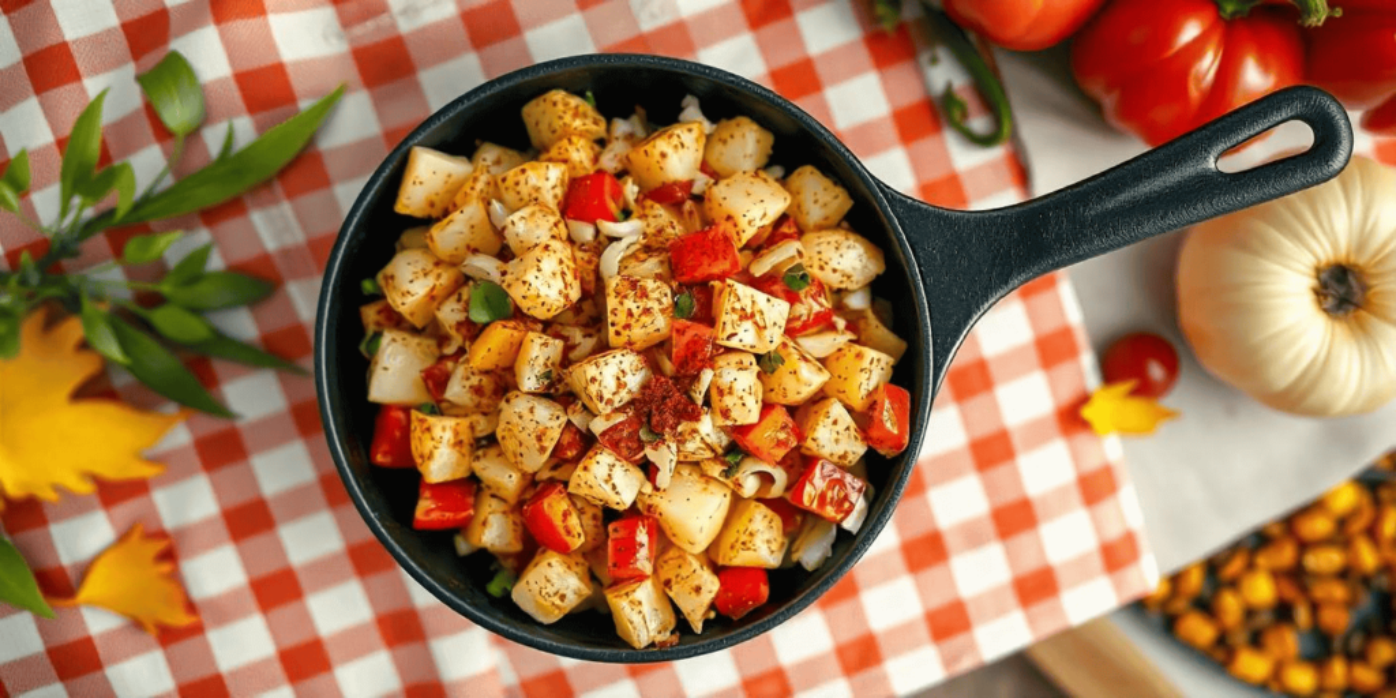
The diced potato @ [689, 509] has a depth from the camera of 50.9 cm.
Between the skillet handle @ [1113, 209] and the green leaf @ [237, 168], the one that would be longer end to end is the skillet handle.
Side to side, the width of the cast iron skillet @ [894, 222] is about 19.7 cm.
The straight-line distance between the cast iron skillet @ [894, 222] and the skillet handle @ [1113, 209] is 7.8 cm.
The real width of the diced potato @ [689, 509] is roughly 2.9 cm.
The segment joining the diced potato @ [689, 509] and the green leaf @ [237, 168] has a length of 24.7 cm.
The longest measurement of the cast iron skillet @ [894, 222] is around 40.3 cm.
